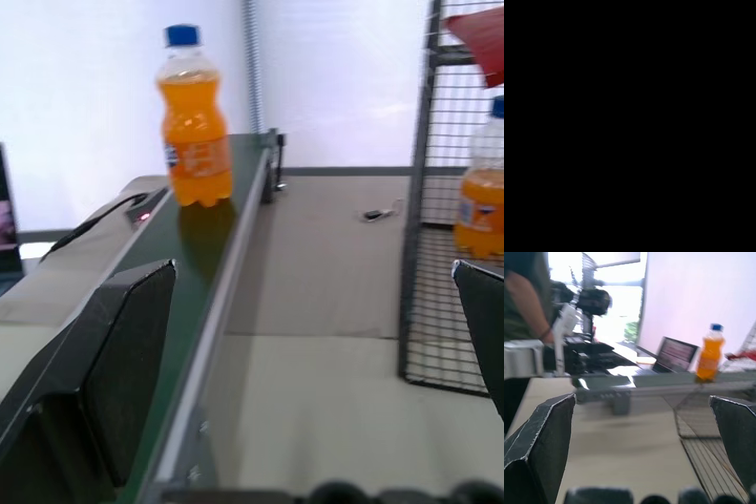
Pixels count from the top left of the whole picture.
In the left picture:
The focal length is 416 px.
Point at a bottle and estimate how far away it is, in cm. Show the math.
Pixel: (193, 116)
Edge pixels: (181, 43), (205, 205)
Apparent size = √((205 − 181)² + (205 − 43)²) = 164 px
Real size ≈ 14.8 cm
Distance from the camera = focal length × real size / apparent size = 416 × 14.8 / 164 = 37.5 cm
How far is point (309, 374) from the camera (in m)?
0.318
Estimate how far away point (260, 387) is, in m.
0.308
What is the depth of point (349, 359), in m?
0.329
